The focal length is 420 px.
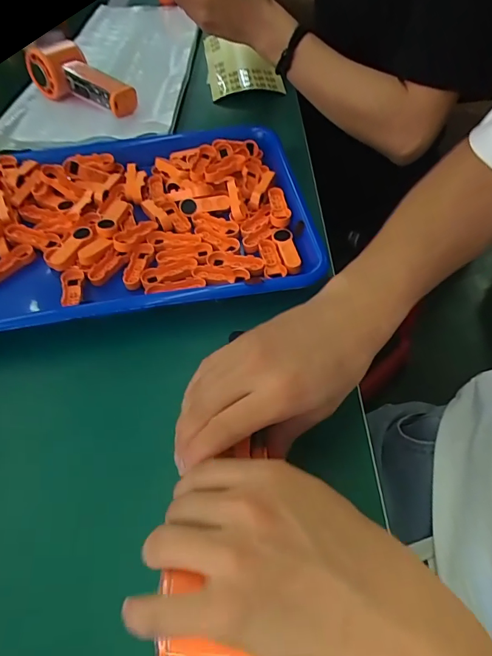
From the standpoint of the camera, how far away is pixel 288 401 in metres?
0.224

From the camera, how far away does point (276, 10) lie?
41.7 cm

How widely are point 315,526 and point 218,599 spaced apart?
0.046m

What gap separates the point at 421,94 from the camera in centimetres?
42.1

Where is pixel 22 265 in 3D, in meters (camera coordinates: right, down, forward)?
(-0.199, -0.056, 0.376)

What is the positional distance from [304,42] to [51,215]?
311mm

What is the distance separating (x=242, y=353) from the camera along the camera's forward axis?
0.244 meters

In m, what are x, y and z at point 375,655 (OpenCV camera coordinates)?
(0.044, 0.112, 0.144)

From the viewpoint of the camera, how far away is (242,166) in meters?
0.437

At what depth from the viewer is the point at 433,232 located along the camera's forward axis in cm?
27.4

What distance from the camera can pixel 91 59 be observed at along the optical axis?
63.1 centimetres

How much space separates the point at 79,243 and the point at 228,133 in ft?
0.675

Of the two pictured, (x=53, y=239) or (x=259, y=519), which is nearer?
(x=259, y=519)

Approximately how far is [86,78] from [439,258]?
18.05 inches

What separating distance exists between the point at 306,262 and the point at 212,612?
0.269 metres

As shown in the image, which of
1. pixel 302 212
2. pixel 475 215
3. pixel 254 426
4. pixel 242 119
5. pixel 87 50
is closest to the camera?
pixel 254 426

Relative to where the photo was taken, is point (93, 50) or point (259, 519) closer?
point (259, 519)

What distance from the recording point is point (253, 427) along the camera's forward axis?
0.735 feet

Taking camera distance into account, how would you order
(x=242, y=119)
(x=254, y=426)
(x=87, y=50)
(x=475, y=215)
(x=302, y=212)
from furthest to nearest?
(x=87, y=50) → (x=242, y=119) → (x=302, y=212) → (x=475, y=215) → (x=254, y=426)

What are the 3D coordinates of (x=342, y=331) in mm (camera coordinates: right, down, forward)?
(56, 2, 243)

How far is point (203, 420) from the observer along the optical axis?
233 millimetres

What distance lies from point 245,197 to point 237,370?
0.238 metres

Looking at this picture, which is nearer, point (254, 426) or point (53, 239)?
point (254, 426)
